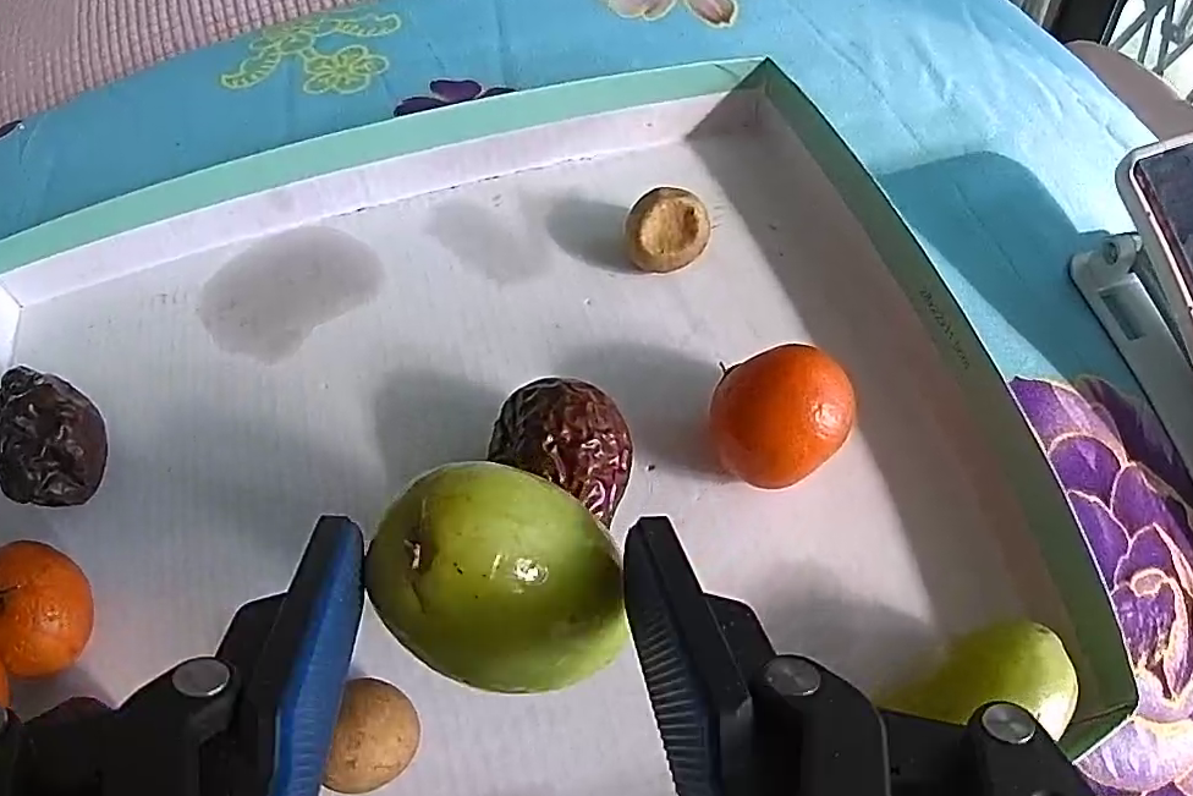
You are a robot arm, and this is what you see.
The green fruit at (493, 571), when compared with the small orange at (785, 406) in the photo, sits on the left.
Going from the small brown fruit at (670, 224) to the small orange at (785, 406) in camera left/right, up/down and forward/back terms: 1.5 cm right, 4.8 cm down and 4.9 cm back.
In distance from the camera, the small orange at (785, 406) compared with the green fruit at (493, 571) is farther.
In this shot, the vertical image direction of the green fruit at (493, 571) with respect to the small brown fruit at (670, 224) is down.
